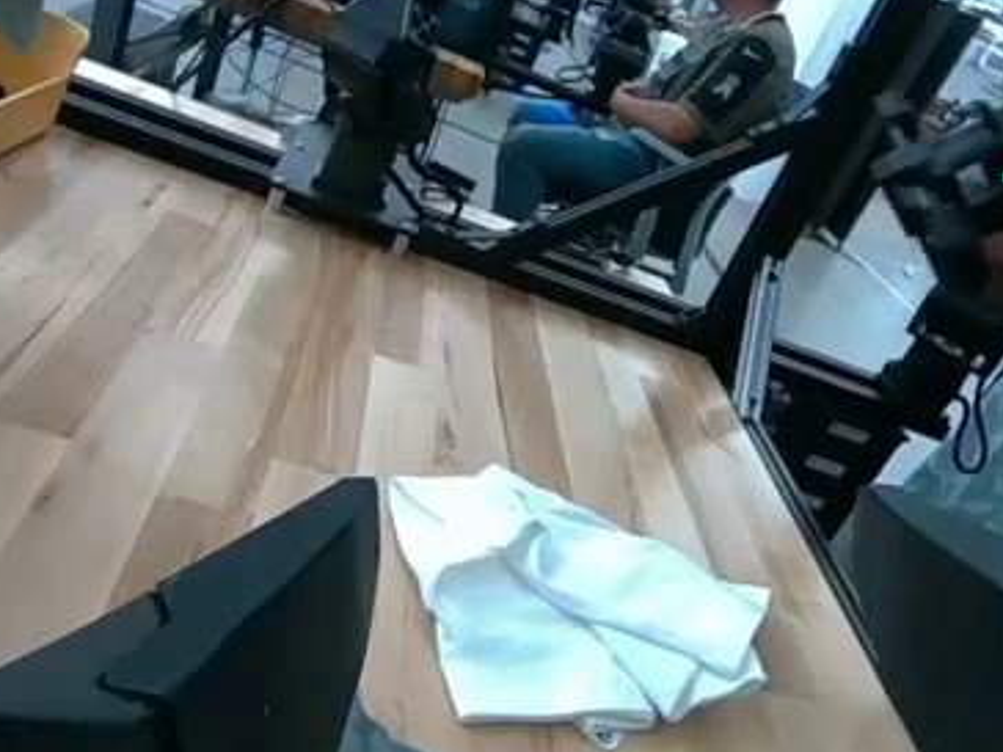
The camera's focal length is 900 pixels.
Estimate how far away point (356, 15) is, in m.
0.700
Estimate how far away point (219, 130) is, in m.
0.794
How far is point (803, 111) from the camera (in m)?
0.770
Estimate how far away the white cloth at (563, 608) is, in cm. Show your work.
Real size ~ 15.9 cm
Endpoints: (420, 582), (750, 644)
Size in the image = sqrt((750 - 420)**2 + (644 - 582)**2) = 336 px
Depth = focal length * real size / size in the image = 900 * 15.9 / 336 = 42.6 cm
